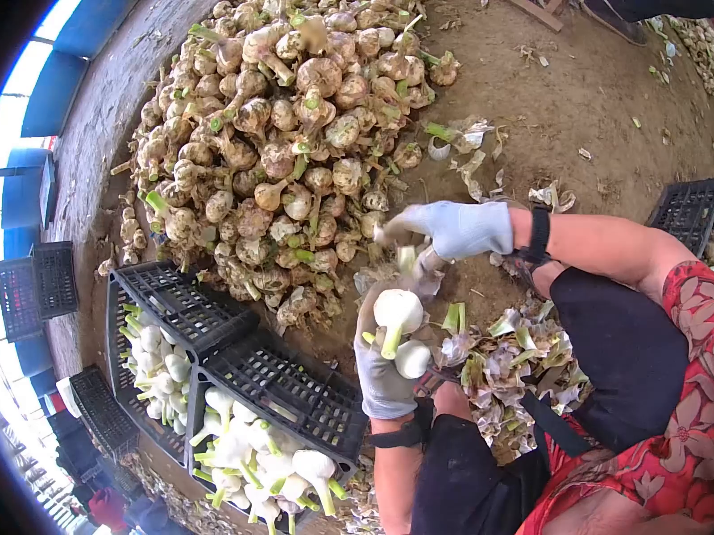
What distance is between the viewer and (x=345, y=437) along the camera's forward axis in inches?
15.17

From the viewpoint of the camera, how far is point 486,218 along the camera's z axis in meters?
0.25

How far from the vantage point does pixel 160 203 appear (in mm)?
340

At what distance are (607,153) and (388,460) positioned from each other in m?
0.73

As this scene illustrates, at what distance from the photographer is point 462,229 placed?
26.4 cm

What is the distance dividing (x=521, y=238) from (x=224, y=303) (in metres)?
0.58

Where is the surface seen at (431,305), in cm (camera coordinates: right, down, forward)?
(14.2, 7.3, 51.0)

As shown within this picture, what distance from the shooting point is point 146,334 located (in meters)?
0.42

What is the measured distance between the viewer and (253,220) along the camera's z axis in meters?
0.40

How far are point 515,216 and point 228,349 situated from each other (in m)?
0.49

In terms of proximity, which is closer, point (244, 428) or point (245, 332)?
point (244, 428)

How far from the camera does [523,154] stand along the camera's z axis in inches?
17.05

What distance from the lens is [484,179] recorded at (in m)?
0.46

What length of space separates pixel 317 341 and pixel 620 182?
781 mm

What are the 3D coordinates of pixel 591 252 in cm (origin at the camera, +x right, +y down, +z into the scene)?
(23.9, -1.5, 20.6)

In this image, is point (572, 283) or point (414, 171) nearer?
point (572, 283)

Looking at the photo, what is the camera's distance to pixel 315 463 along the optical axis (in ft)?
1.07

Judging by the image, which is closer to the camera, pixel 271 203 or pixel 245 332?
pixel 271 203

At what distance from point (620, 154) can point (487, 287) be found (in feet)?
1.58

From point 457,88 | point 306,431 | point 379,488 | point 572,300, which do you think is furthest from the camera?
point 457,88

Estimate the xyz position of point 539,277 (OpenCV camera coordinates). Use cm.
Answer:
(30.7, 1.9, 39.2)

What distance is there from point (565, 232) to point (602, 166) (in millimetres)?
414

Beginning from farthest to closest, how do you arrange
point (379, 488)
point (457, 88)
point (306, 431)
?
point (457, 88) → point (306, 431) → point (379, 488)
